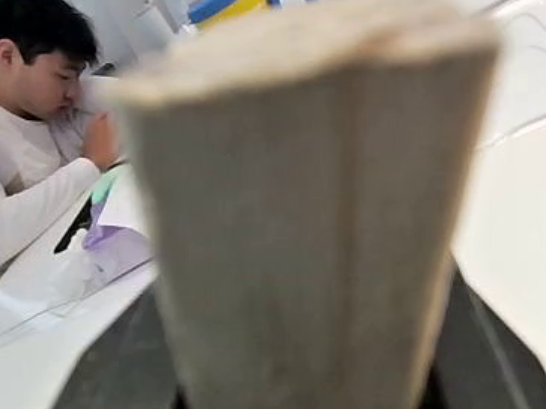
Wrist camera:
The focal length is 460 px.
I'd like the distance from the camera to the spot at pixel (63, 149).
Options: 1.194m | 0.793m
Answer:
1.194m
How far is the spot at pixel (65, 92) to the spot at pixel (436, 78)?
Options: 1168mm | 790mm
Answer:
1168mm
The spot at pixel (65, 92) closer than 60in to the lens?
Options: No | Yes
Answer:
Yes
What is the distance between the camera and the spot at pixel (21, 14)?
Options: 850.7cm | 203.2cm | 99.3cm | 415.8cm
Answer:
99.3cm
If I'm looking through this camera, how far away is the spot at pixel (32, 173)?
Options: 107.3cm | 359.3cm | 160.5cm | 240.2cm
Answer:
107.3cm
